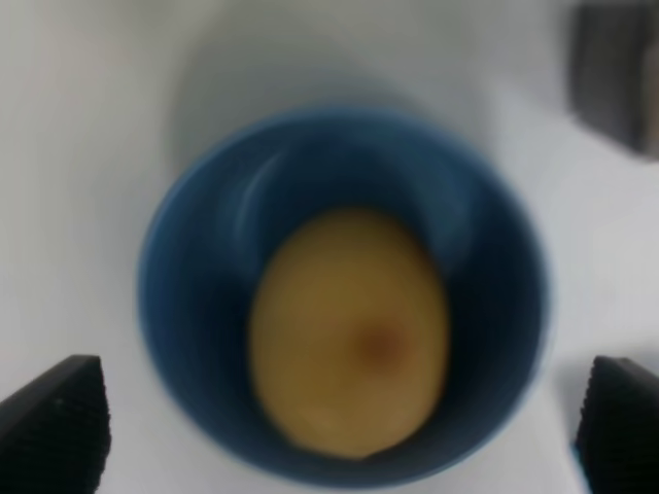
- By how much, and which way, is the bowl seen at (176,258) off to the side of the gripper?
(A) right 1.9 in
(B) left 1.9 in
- (B) left 1.9 in
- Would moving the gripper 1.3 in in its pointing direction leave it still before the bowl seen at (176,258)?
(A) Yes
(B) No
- (A) Yes
